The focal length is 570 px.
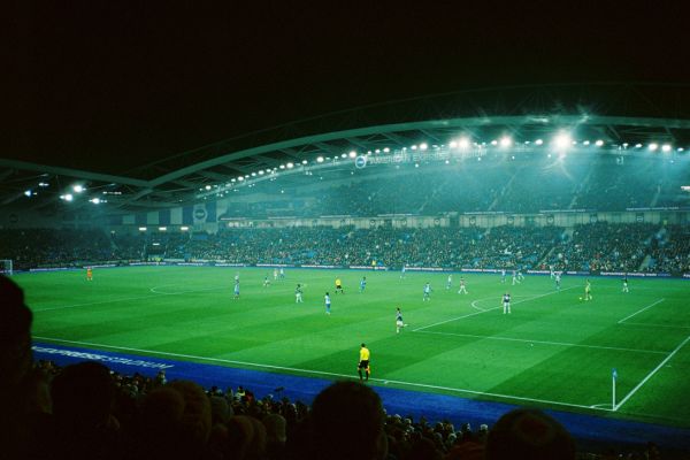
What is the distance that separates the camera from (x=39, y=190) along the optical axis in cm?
7412

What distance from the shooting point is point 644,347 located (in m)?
26.4

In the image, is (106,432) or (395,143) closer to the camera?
(106,432)

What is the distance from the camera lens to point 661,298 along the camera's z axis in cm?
4434

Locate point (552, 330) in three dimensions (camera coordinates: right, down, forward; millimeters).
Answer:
(11112, 5387, 30469)

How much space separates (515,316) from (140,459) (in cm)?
3496

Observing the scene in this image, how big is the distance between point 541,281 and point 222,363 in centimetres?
4497

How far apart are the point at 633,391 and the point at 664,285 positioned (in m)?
40.6

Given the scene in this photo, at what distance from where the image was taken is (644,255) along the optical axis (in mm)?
68438

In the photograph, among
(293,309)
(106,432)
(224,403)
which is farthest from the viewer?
(293,309)

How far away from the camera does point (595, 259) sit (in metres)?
69.4

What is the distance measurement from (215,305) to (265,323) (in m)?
9.86

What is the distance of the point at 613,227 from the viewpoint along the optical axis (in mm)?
76312

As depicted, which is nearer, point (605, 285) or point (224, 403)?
point (224, 403)

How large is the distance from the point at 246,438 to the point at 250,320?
3267 cm

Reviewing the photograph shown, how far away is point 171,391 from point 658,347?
28.6 metres

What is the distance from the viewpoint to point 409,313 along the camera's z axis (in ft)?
123

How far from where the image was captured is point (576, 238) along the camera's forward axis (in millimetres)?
76375

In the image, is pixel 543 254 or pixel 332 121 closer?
pixel 332 121

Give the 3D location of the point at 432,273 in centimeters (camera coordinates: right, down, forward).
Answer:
(1161, 569, 7512)

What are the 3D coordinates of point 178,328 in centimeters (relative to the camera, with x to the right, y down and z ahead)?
(-958, 567, 3281)

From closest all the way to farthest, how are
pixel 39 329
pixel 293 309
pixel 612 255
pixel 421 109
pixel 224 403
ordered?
pixel 224 403, pixel 39 329, pixel 293 309, pixel 421 109, pixel 612 255

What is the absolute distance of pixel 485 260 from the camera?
76.2 m
